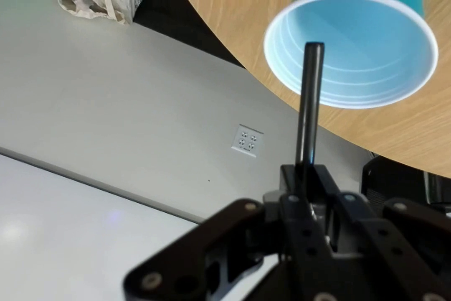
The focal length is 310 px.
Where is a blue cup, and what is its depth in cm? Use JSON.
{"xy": [375, 34], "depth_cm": 21.3}
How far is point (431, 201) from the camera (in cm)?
94.4
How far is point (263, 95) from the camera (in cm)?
143.4
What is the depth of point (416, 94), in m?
0.351
